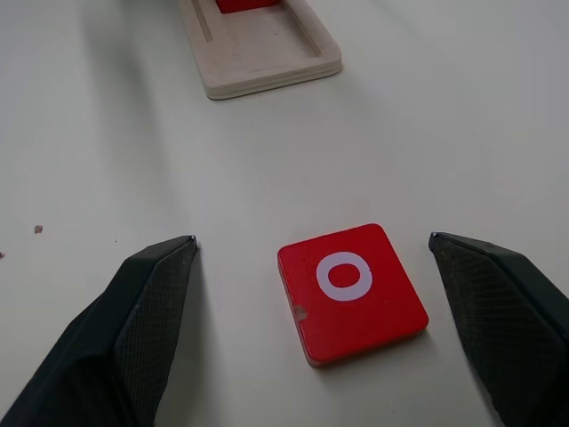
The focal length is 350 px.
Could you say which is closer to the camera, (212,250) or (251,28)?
(212,250)

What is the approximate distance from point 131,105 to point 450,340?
0.14 meters

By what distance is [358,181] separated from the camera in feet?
0.41

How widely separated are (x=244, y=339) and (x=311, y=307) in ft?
0.07

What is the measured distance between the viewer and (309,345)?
0.08 meters

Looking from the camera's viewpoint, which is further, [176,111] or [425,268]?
[176,111]

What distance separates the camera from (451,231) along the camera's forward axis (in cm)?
11.2

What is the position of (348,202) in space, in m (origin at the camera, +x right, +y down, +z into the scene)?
(0.023, -0.004, 0.119)

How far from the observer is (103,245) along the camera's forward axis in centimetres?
10.9

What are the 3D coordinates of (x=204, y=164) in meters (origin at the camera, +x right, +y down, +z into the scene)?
(-0.028, -0.018, 0.129)

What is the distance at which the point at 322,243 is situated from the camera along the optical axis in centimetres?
9.7

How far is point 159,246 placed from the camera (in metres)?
0.09

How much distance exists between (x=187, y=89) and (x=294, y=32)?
2.39 inches

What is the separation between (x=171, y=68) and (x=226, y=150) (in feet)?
0.19

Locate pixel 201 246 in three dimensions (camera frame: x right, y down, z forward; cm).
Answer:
(-2.4, 1.0, 10.8)

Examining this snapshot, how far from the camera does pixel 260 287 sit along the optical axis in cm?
10.2

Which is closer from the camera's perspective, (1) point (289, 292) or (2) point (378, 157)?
(1) point (289, 292)

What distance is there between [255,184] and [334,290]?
50mm

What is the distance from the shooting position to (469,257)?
8.0cm

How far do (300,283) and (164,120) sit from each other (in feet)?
0.30

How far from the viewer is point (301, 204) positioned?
0.12m
